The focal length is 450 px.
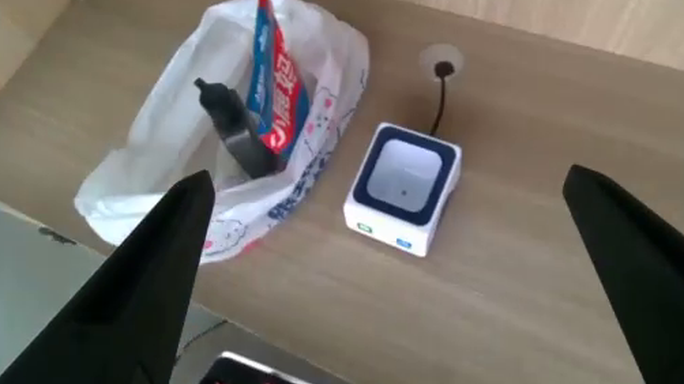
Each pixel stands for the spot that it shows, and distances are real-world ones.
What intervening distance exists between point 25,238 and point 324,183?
132.4 cm

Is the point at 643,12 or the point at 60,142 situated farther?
the point at 60,142

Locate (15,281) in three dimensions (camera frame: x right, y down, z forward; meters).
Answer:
(-0.978, 0.269, 1.345)

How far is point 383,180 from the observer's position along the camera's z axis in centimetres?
44.8

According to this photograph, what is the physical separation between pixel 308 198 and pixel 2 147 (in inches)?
17.18

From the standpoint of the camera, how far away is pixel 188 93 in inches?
21.07

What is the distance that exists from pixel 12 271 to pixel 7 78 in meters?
0.95

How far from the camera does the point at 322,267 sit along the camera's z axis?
18.83 inches

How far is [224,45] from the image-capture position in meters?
0.55

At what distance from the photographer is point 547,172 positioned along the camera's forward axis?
48.7cm

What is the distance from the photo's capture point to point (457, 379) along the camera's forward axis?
41.6 cm

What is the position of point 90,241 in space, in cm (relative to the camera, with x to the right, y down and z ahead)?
(-29.6, 5.9, 53.1)

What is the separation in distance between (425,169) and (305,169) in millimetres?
133

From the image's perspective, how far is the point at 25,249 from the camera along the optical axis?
1389 mm

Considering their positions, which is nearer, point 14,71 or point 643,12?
point 643,12

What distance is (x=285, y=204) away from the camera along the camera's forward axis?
491 millimetres

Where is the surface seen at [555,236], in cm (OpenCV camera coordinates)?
(22.3, 4.6, 45.7)

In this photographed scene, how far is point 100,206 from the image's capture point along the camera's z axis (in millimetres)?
423

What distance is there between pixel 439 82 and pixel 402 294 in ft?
0.88

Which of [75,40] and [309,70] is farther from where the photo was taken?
[75,40]

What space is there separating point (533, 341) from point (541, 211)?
136mm
